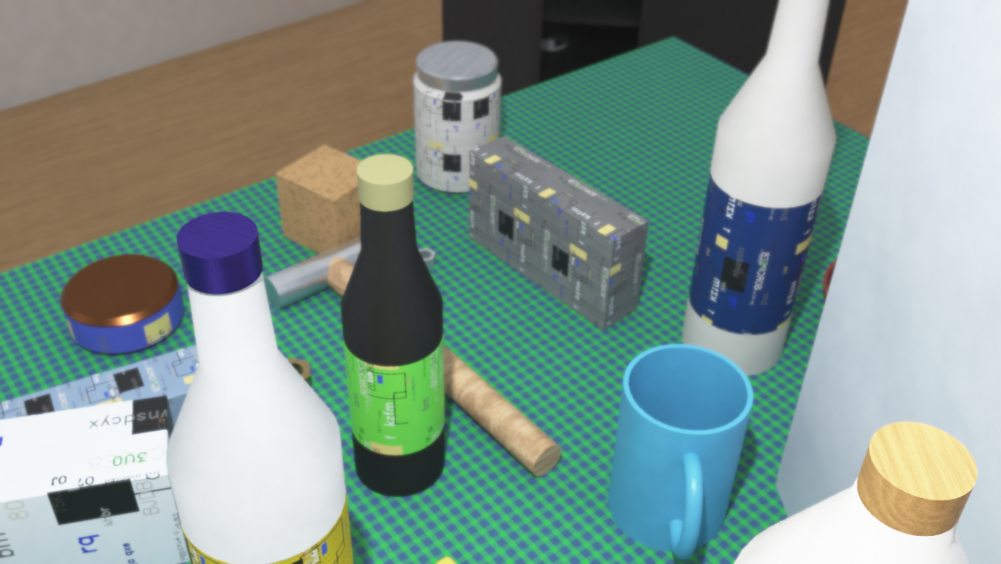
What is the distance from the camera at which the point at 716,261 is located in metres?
0.74

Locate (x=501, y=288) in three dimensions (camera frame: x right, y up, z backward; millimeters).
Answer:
(1, -5, -860)

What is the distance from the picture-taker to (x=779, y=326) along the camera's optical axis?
0.77m

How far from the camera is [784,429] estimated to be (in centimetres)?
74.5

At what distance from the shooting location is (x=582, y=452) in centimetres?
72.3

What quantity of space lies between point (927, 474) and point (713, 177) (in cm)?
43.3

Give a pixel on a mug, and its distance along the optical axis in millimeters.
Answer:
(677, 454), 607 millimeters

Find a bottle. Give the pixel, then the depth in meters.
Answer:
(393, 340), 0.605 meters

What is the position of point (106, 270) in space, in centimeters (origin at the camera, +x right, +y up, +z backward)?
(-30.0, 0.9, -80.9)

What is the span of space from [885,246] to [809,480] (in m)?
0.18

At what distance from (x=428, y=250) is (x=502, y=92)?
120.5 centimetres

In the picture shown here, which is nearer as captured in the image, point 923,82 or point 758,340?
point 923,82

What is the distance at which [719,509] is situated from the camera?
0.65 m

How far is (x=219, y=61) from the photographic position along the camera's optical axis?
312.2 cm

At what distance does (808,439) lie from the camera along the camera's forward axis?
0.64 meters

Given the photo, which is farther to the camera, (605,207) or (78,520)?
(605,207)

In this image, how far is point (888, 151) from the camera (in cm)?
52.2

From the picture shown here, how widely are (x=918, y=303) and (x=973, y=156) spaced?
0.269 feet

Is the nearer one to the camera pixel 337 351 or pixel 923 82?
pixel 923 82
